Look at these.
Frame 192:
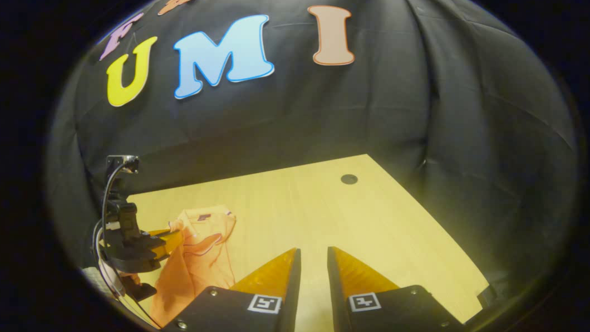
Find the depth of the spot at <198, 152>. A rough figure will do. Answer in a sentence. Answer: The picture puts the spot at <198, 152> at a depth of 585 millimetres.
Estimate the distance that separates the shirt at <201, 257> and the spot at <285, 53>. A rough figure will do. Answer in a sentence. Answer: The Euclidean distance from the shirt at <201, 257> to the spot at <285, 53> measures 676 millimetres.
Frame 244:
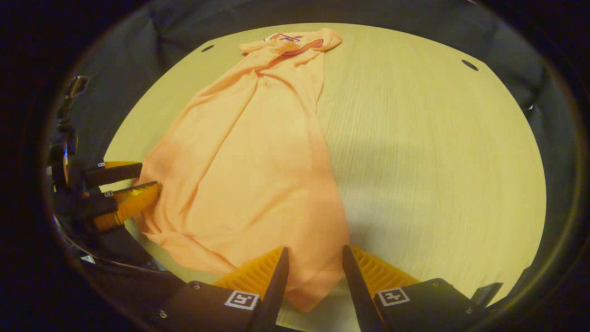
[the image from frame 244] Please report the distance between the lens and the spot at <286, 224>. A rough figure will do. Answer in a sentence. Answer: The spot at <286, 224> has a depth from the camera of 146 millimetres.
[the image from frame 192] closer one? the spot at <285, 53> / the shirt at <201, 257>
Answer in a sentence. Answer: For the spot at <285, 53> versus the shirt at <201, 257>, closer to the camera is the shirt at <201, 257>.
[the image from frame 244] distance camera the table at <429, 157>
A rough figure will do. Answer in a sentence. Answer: The distance between the lens and the table at <429, 157> is 147 millimetres.
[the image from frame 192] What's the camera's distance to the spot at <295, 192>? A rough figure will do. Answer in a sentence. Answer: Seen from the camera, the spot at <295, 192> lies at a depth of 515 millimetres.
